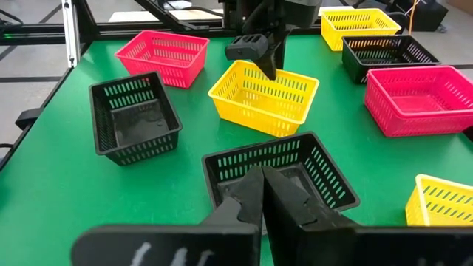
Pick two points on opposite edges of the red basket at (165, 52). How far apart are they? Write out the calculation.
Physical span ≈ 15.4 cm
Opposite edges: (122, 48), (203, 65)
Span in the image = √((203 - 122)² + (65 - 48)²) = 83 px
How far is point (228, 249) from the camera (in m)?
0.035
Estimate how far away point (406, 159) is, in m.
0.350
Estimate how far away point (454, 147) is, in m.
0.365
